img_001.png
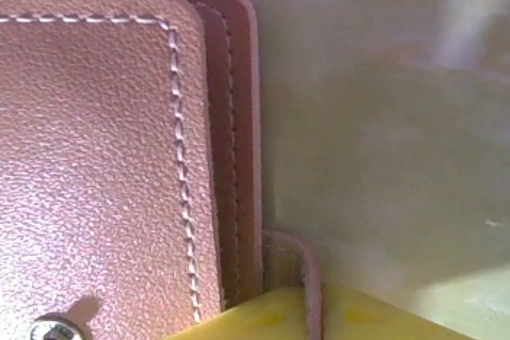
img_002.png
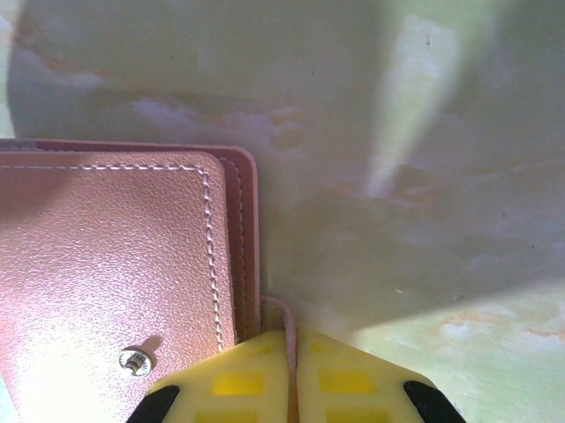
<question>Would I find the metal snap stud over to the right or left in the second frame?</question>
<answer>Left</answer>
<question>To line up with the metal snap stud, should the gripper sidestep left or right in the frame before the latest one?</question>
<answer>Left</answer>
